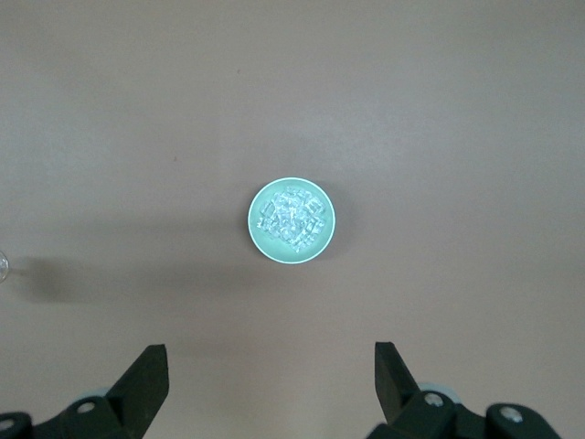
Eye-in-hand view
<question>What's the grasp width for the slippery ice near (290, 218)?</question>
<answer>Maybe 9.7 centimeters.</answer>
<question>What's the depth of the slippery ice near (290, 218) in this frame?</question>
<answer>It's roughly 57.4 centimeters from the lens.</answer>
